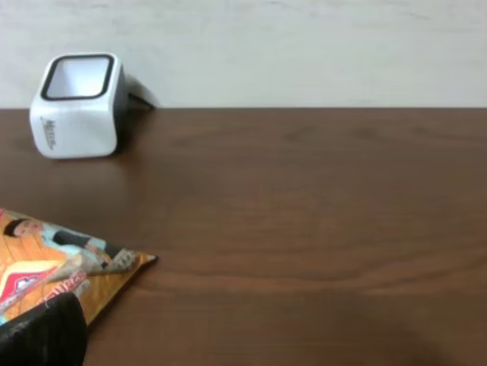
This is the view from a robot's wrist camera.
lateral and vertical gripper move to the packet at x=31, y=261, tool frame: left 17.8 centimetres, then down 10.0 centimetres
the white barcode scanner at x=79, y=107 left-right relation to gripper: left
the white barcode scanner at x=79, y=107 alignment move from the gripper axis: left 23.7 centimetres, then down 5.6 centimetres
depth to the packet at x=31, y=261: 28.4 centimetres
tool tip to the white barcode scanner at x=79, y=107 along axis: 37.3 centimetres
